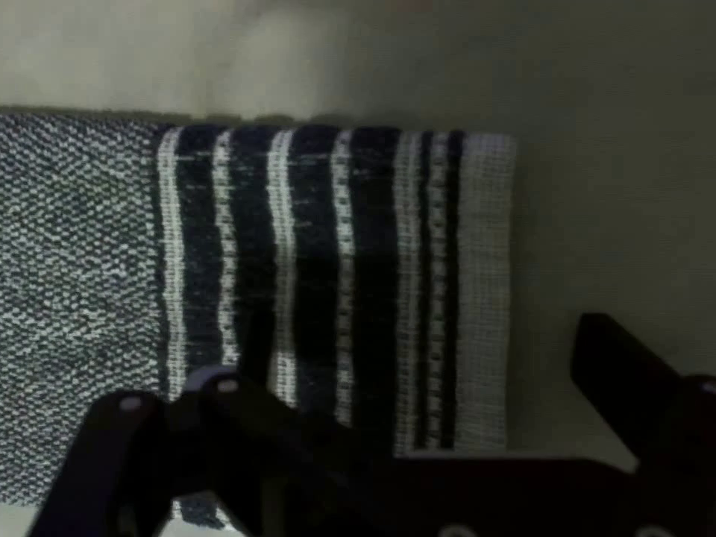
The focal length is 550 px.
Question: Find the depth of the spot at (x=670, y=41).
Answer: approximately 16.1 cm

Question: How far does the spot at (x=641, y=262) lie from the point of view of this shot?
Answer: approximately 16.5 cm

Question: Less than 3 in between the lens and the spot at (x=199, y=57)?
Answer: nope

